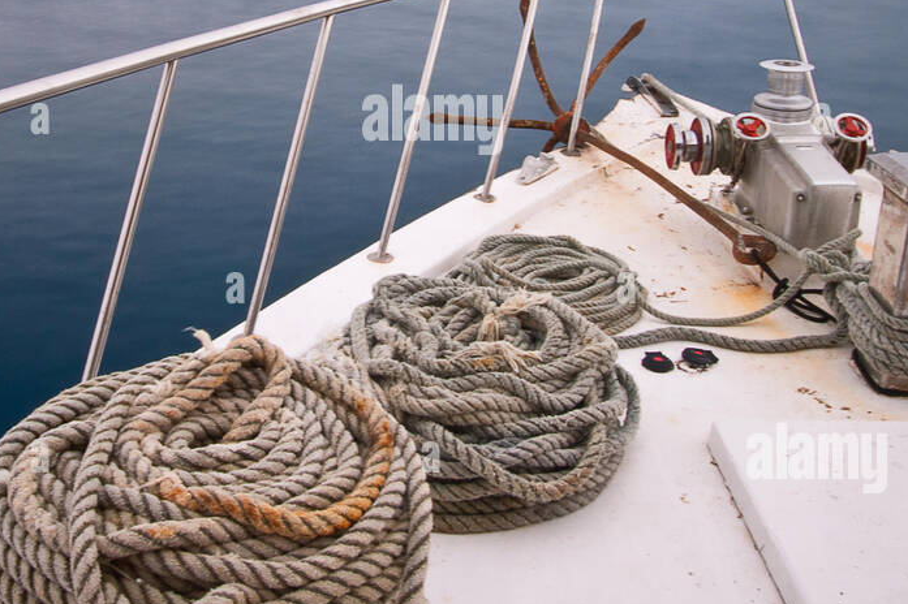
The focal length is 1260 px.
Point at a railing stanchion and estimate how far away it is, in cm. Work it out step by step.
Location: (289, 172)
Endpoints: (249, 328), (332, 13)
Apparent span = sqrt((332 - 249)**2 + (328 - 13)**2) = 326 px
Physical span ~ 56.3 cm
Distance = focal length * physical span / apparent span = 1260 * 56.3 / 326 = 217.6 cm
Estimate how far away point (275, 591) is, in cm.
134.8
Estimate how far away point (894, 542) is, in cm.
177.1
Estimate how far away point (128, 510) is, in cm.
134.8
